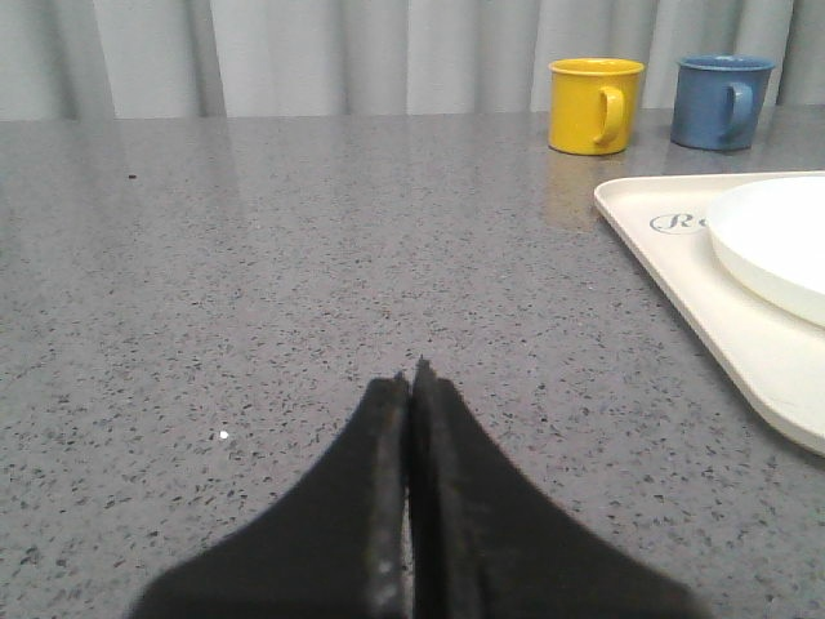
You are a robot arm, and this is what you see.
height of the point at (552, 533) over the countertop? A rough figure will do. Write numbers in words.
Nine centimetres

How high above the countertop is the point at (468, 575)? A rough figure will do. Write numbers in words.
Nine centimetres

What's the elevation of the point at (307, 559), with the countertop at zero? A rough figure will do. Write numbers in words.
Ten centimetres

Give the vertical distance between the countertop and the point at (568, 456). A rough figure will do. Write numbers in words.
Zero centimetres

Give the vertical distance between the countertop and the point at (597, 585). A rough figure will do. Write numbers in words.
Ten centimetres

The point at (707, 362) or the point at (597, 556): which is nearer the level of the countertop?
The point at (707, 362)

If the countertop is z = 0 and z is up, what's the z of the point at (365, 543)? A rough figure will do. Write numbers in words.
Nine centimetres

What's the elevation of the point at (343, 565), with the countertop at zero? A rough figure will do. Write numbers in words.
Ten centimetres

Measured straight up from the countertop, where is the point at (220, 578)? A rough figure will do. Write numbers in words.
Ten centimetres

